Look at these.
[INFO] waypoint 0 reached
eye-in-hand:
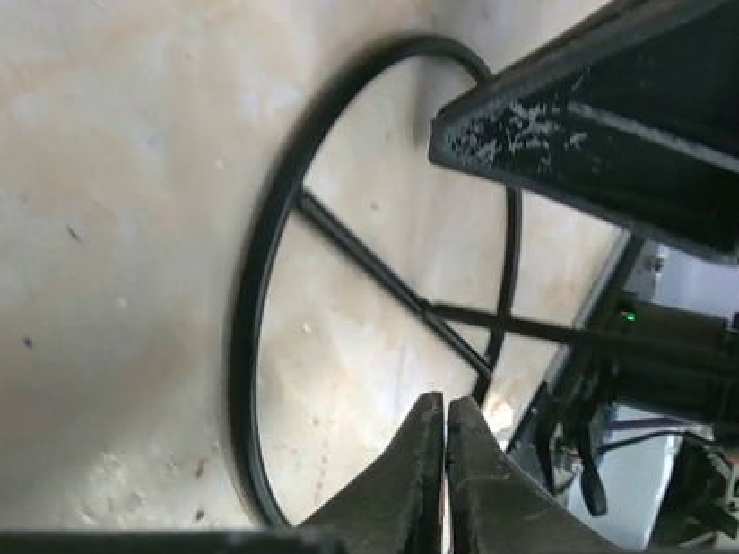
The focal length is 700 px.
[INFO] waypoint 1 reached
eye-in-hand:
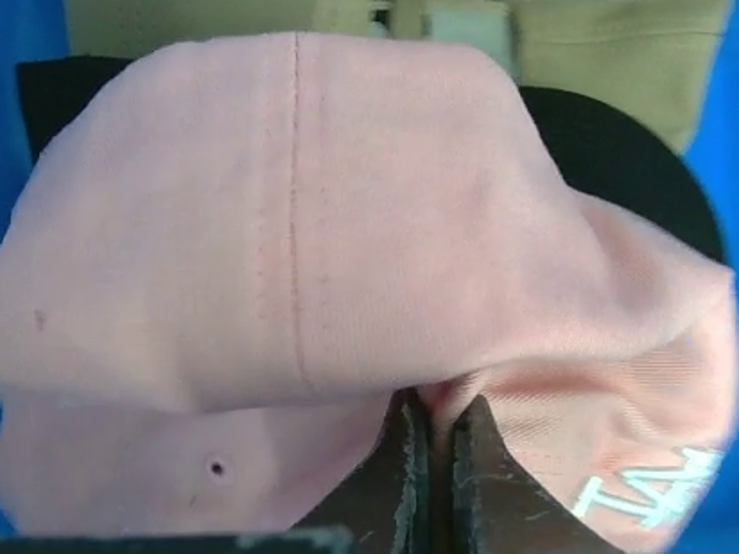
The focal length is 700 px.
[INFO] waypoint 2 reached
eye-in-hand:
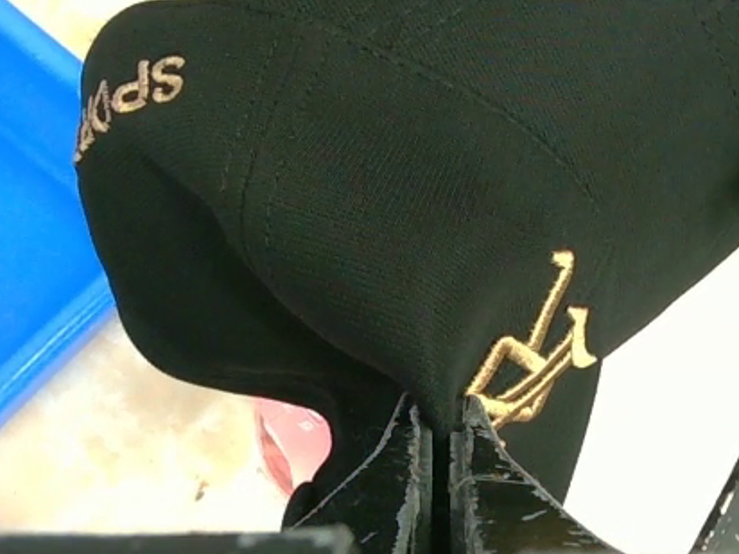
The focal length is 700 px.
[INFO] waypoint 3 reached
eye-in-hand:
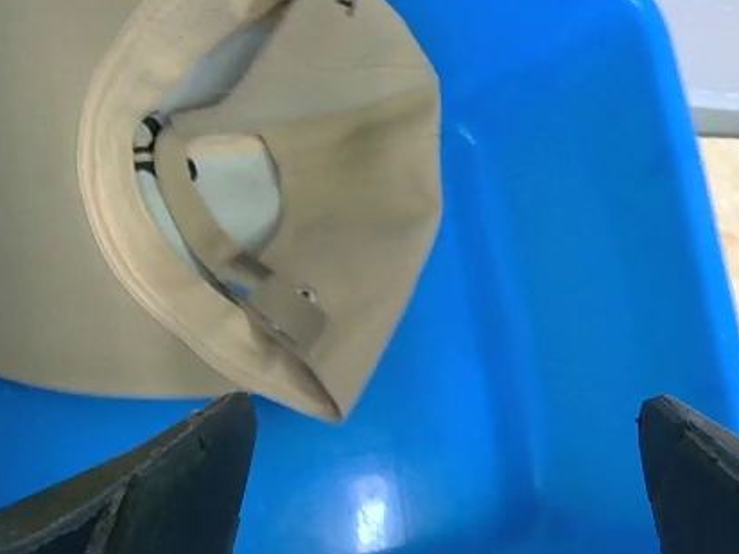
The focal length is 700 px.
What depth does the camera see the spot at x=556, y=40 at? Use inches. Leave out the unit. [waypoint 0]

6.3

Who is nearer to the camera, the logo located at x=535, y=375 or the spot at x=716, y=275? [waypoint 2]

logo located at x=535, y=375

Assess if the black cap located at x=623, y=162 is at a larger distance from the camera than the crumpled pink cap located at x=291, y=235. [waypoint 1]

Yep.

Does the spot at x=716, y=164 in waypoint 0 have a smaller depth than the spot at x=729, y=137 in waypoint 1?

Yep.

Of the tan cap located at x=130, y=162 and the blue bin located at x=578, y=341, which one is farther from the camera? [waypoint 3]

blue bin

